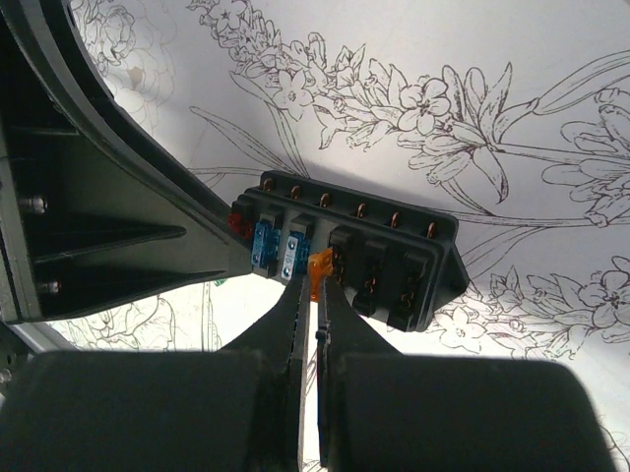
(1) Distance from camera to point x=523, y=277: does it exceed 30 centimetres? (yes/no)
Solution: no
